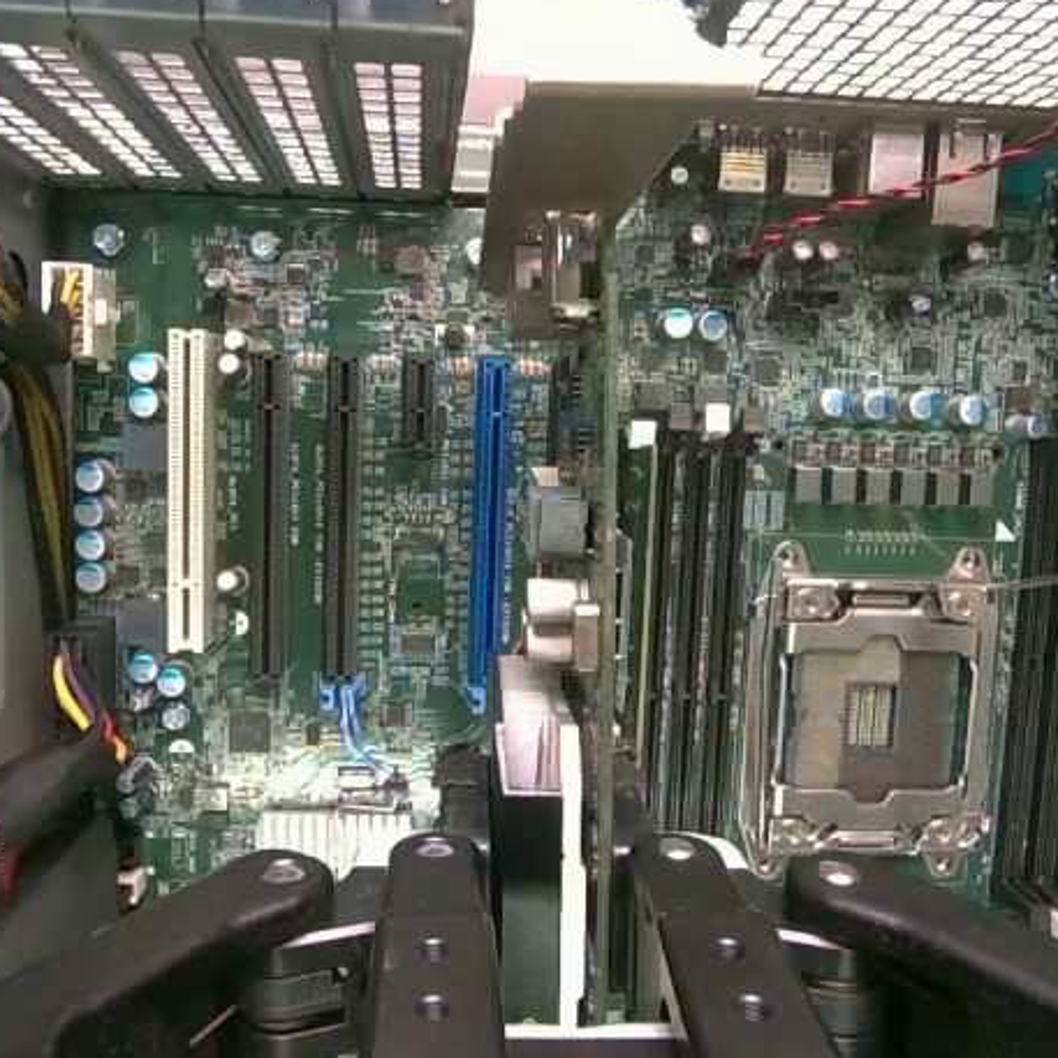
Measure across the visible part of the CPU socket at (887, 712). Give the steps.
Physical size ≈ 7.6 cm
Edge pixels: (747, 705), (990, 718)
Size in pixels = sqrt((990 - 747)^2 + (718 - 705)^2) = 243 px
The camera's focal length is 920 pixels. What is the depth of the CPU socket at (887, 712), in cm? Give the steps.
Depth = focal length * physical size / size in pixels = 920 * 7.6 / 243 = 28.8 cm
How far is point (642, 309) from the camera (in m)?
0.256
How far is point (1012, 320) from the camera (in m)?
0.263
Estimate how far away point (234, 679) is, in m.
0.256
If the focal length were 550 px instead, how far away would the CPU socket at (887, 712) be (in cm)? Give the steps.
Depth = focal length * physical size / size in pixels = 550 * 7.6 / 243 = 17.2 cm
